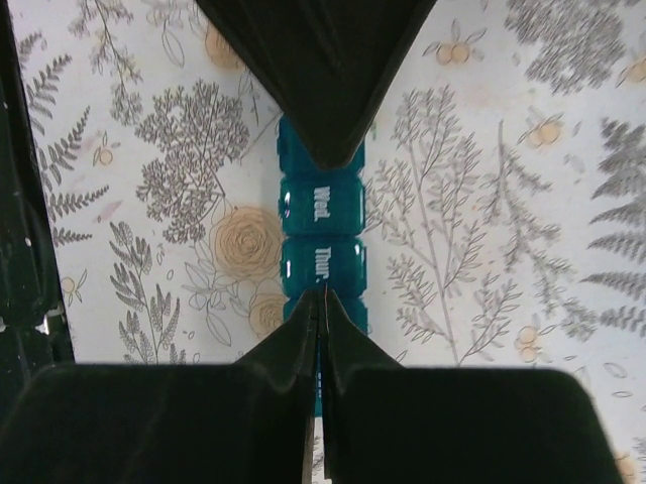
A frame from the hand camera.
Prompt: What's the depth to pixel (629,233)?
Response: approx. 0.201 metres

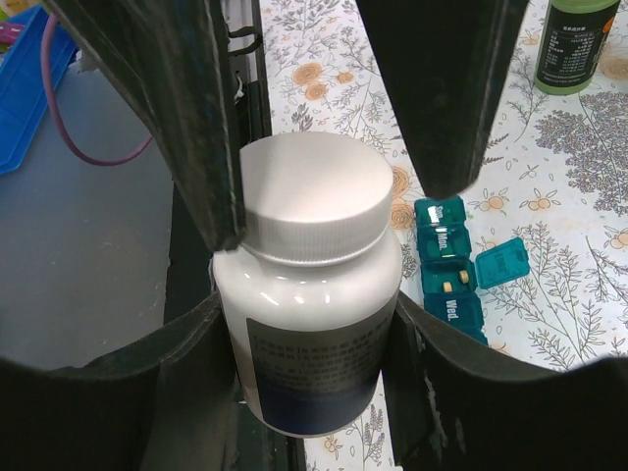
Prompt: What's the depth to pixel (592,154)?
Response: approx. 0.325 metres

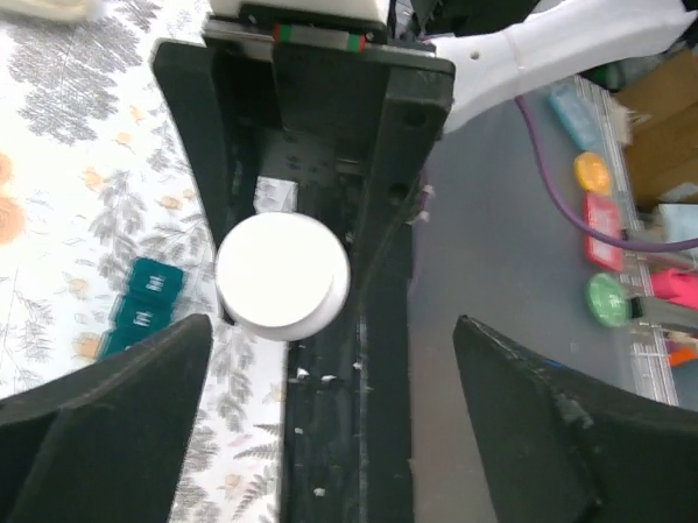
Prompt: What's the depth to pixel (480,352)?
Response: approx. 0.124 metres

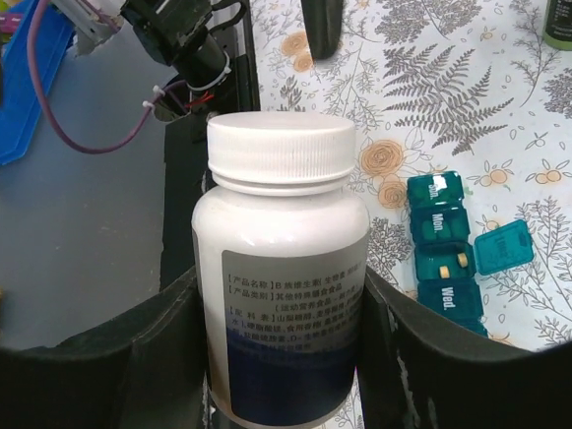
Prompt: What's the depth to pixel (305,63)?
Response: approx. 0.455 metres

